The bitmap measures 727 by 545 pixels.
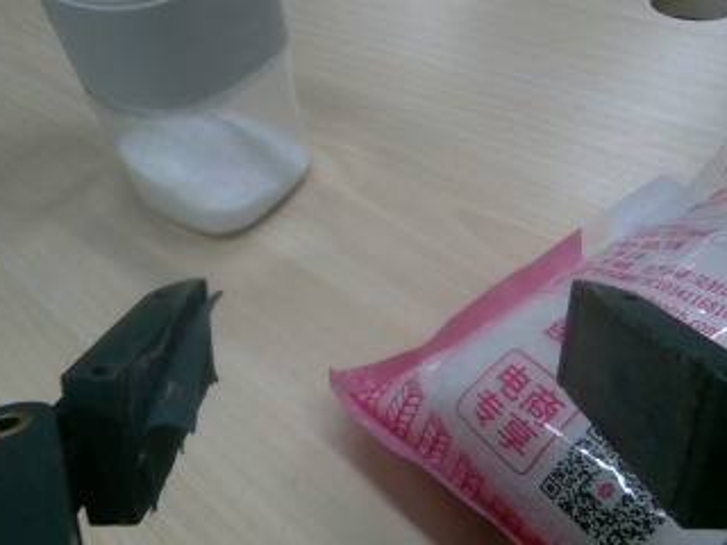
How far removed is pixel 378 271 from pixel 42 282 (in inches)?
5.85

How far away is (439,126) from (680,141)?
116 mm

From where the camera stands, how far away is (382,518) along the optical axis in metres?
0.145

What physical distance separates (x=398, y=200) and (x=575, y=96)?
0.129 metres

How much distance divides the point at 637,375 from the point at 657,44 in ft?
1.029

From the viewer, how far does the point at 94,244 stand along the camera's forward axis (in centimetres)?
22.4

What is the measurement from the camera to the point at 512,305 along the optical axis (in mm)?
155

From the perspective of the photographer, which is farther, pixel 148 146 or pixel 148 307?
pixel 148 146

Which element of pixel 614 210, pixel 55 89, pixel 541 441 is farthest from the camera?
pixel 55 89

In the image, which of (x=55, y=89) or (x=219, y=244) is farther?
(x=55, y=89)

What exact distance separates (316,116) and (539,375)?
20.5cm

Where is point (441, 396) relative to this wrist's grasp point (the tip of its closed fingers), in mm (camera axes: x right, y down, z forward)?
(18, 25, 23)

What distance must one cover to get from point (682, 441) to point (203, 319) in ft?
0.244

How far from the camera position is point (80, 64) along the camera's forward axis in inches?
6.76

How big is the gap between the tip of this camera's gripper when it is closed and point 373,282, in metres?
0.088

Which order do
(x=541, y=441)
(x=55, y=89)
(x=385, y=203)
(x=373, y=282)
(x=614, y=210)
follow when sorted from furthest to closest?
1. (x=55, y=89)
2. (x=385, y=203)
3. (x=373, y=282)
4. (x=614, y=210)
5. (x=541, y=441)

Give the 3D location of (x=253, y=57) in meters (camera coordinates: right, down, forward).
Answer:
(-0.040, -0.077, 0.176)

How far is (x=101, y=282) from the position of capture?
0.209 m

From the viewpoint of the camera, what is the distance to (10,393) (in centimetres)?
17.6

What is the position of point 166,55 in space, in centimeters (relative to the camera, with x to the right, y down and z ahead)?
(-6.3, -7.0, 15.5)

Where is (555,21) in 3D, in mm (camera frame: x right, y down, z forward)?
(129, -169, 338)

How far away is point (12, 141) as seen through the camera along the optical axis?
0.284m

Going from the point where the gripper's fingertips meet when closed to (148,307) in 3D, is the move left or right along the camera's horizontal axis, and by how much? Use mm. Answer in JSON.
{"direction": "left", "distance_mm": 39}

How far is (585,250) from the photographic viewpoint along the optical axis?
0.166 m

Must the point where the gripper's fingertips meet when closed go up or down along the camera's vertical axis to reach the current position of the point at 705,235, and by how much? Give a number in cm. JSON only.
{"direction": "up", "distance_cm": 1.9}

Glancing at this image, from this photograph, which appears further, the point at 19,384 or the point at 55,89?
the point at 55,89

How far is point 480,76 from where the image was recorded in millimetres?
298
